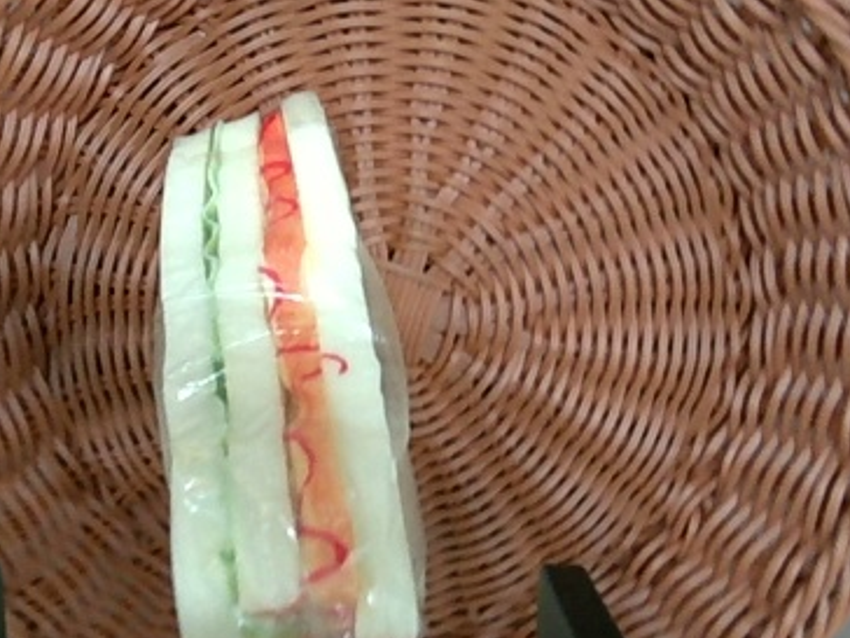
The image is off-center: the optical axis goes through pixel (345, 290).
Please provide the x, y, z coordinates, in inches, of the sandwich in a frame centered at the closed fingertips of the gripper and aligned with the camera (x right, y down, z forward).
(0.0, -0.9, 1.4)
